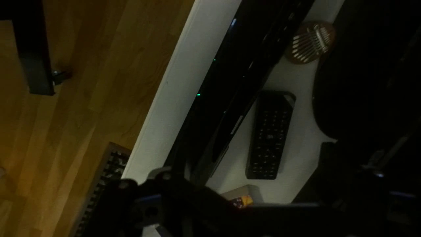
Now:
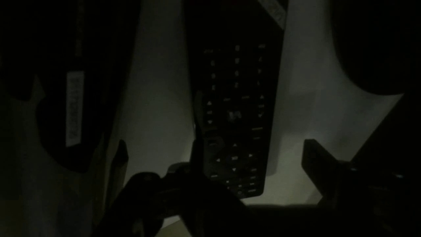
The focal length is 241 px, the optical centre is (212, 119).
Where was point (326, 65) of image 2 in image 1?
[308, 119]
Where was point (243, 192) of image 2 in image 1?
[267, 175]
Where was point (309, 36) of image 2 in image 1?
[301, 107]
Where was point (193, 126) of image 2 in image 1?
[250, 136]
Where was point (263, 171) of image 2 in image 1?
[276, 163]
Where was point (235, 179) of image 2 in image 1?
[265, 167]
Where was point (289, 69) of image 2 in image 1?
[292, 118]
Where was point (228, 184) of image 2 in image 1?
[261, 169]
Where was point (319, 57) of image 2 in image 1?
[305, 115]
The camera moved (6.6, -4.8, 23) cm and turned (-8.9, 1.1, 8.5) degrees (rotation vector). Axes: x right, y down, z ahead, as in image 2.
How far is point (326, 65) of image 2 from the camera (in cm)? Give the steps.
Match in image 1: (308, 119)
Lens distortion: small
Without the rotation = (308, 119) rotated by (8.9, -1.1, -8.5) degrees = (300, 67)
Shift in x = 300 - 326 = -26 px
Pixels from centre = 300 - 212 = 88 px
Depth = (focal length · move right - pixels from centre · move ahead) / shift = (241 · 6.6 - 88 · 23) / (-26) = (1590.6 - 2024) / (-26) = -433.4 / (-26) = 16.7 cm
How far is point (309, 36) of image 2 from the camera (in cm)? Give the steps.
Match in image 1: (301, 107)
Lens distortion: small
Without the rotation = (301, 107) rotated by (8.9, -1.1, -8.5) degrees = (292, 56)
Shift in y = 56 - 36 = 20 px
Pixels from centre = 56 - 119 = -63 px
Depth = (focal length · move down - pixels from centre · move ahead) / shift = (241 · (-4.8) - (-63) · 23) / 20 = (-1156.8 - (-1449)) / 20 = 292.2 / 20 = 14.6 cm
